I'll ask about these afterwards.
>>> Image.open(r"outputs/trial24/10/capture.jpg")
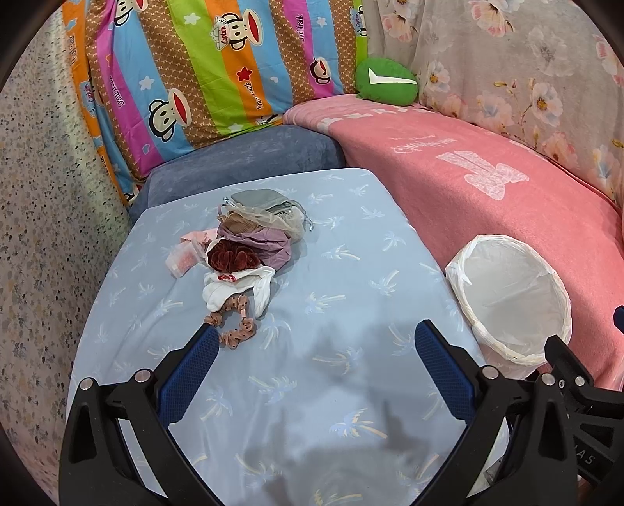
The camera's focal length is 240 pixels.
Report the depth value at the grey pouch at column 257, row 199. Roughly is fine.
It's about 0.38 m away.
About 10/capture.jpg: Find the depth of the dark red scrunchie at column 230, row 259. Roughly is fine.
Depth: 0.32 m.
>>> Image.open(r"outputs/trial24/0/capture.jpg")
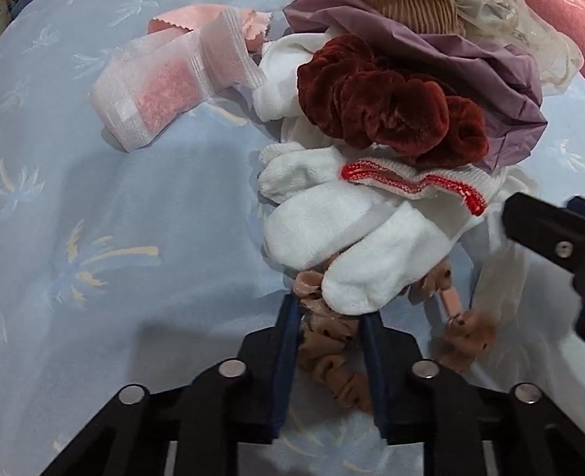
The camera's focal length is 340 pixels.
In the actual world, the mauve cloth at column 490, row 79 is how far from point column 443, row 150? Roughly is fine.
That's roughly 0.05 m.
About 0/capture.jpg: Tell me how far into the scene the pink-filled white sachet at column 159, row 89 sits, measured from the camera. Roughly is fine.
It's 0.14 m away.
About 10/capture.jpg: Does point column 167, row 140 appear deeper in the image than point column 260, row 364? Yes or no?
yes
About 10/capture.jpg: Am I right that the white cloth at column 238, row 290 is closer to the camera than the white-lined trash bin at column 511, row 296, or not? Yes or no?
yes
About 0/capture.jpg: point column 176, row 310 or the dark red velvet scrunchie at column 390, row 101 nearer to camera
The dark red velvet scrunchie at column 390, row 101 is closest.
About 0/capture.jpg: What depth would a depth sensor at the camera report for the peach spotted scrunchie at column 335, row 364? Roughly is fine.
Close to 0.11 m.
